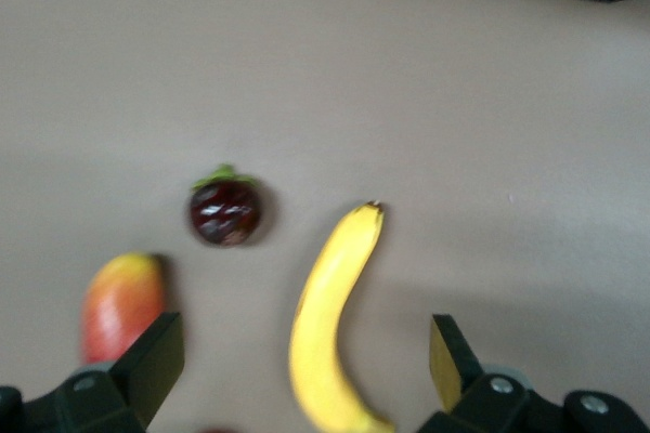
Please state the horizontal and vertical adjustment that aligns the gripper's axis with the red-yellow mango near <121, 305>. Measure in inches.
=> The gripper should go 6.1 in to the left and 2.1 in down.
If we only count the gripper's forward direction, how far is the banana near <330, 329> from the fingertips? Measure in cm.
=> Approx. 15.4 cm.
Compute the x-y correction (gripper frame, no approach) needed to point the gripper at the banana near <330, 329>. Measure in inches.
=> The in-plane displacement from the gripper axis to the banana near <330, 329> amounts to 0.3 in to the right and 2.7 in down.
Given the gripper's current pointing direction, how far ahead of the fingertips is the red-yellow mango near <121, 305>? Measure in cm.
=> 16.0 cm ahead.
